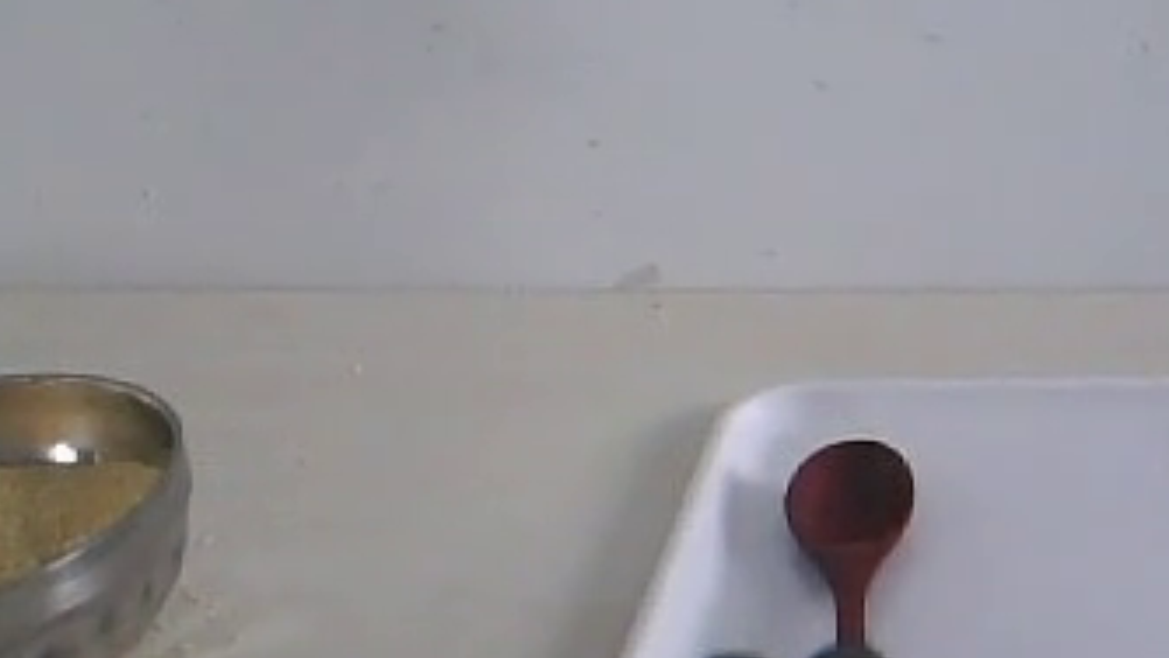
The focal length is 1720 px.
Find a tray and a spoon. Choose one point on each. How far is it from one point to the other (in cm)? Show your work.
Tray: at (1107, 607), depth ≈ 49.9 cm
Spoon: at (852, 495), depth ≈ 54.0 cm
Difference across the image ≈ 7.8 cm
Depth difference = 54.0 - 49.9 = 4.1 cm
Distance = sqrt(difference across the image^2 + depth difference^2) = sqrt(7.8^2 + 4.1^2) = 8.8 cm
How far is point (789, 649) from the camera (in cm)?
49.1
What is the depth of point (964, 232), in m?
0.688
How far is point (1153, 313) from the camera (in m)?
0.673
